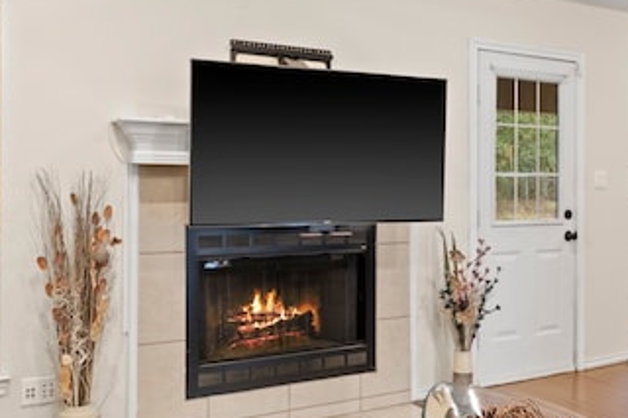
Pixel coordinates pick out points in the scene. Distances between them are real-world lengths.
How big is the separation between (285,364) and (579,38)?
2.85m

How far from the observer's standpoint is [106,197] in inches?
129

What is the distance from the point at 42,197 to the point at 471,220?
2332 millimetres

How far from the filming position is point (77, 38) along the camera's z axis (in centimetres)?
318

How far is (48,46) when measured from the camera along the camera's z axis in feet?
10.3

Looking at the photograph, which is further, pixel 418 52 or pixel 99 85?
pixel 418 52

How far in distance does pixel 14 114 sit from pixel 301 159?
1.22 meters

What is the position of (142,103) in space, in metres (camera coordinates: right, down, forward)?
(-0.78, -0.49, 3.30)

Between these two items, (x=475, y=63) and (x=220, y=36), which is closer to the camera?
(x=220, y=36)

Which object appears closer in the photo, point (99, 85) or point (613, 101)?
point (99, 85)

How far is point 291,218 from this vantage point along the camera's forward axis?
3128 mm

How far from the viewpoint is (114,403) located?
3.34 meters

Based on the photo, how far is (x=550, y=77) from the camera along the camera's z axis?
442 cm

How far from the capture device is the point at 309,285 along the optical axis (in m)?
3.75

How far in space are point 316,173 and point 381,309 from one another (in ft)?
3.57

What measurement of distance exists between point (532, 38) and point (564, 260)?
1.48 metres

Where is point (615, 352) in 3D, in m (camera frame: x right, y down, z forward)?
(2.11, 1.01, 4.74)

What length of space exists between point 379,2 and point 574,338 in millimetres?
2571

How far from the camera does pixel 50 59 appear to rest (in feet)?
10.3

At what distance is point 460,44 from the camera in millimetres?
4054

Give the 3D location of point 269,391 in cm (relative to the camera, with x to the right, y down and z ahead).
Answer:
(-21, 92, 363)
